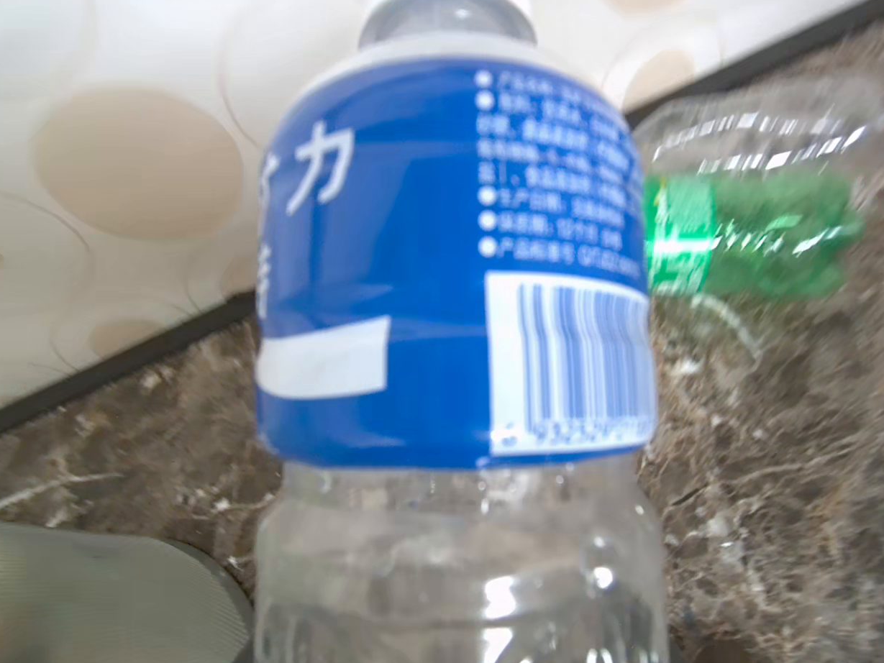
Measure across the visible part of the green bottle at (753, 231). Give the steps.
Actual size ~ 5.7 cm
Endpoints: (752, 176), (755, 293)
Apparent size = sqrt((755 - 752)**2 + (293 - 176)**2) = 117 px
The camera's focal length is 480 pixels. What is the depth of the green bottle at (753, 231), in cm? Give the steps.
Depth = focal length * actual size / apparent size = 480 * 5.7 / 117 = 23.4 cm
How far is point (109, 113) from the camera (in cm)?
25.0
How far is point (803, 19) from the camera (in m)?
0.355
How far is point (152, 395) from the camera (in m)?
0.345
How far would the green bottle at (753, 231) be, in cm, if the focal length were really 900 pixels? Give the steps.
Depth = focal length * actual size / apparent size = 900 * 5.7 / 117 = 43.8 cm
